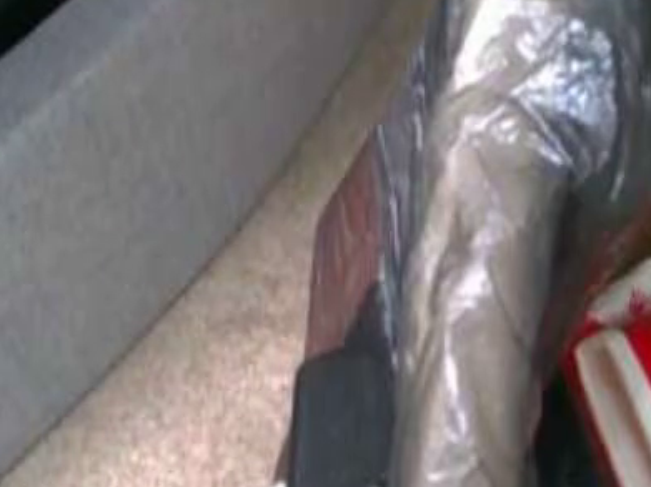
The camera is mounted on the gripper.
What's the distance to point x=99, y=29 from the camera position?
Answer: 16.9 inches
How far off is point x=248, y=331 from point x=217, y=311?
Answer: 1.0 inches
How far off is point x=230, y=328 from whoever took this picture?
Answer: 20.7 inches
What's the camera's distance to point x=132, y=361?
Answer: 20.6 inches
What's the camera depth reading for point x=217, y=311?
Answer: 21.0 inches
